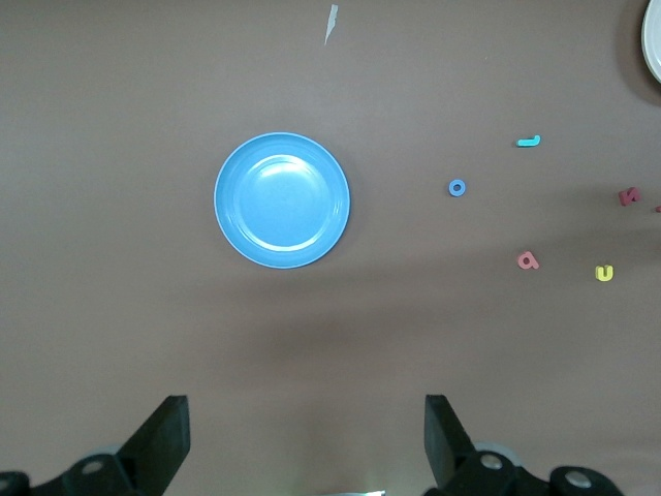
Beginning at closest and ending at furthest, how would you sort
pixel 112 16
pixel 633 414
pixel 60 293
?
pixel 112 16
pixel 60 293
pixel 633 414

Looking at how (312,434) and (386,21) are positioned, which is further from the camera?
(312,434)

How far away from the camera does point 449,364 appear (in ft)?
2.152

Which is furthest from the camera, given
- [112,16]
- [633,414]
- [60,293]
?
[633,414]

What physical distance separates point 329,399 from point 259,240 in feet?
0.949

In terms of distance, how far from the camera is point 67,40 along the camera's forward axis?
56.5 cm

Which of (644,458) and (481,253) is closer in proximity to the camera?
(481,253)

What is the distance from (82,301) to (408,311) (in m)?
0.521

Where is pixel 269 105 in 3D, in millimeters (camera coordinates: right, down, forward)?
(-94, -214, 583)

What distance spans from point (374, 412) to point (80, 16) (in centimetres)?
74.6

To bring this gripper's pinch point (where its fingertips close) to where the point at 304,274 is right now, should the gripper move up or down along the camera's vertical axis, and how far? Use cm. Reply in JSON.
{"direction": "up", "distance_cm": 2.8}

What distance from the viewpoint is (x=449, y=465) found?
118 mm

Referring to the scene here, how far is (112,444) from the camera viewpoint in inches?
26.69

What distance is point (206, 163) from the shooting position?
0.597 meters

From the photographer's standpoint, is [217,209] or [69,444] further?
[69,444]

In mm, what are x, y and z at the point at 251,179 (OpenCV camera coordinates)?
(-122, -109, 595)

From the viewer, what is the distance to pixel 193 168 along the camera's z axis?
0.598 m

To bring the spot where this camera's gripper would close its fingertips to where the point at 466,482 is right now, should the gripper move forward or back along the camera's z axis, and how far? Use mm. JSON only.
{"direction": "back", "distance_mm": 67}

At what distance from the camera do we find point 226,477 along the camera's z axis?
69.2 centimetres

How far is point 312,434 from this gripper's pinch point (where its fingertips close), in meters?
0.570

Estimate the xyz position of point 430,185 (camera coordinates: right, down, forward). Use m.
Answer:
(0.146, -0.101, 0.605)

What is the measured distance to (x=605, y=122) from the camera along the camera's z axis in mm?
589

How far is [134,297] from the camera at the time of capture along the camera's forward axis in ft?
2.077

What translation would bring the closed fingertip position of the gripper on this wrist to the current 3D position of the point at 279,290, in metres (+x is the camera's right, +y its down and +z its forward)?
(-0.075, -0.002, 0.468)

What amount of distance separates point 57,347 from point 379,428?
0.549 m

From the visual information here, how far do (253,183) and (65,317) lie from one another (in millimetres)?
377

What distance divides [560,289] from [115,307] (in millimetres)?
712
